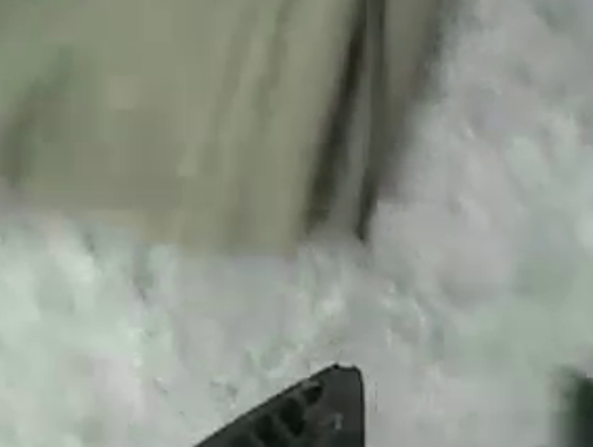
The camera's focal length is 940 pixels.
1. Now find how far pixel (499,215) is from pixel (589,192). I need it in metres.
0.019
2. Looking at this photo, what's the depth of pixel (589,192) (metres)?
0.190
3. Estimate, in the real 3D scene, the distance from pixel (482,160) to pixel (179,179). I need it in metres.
0.063
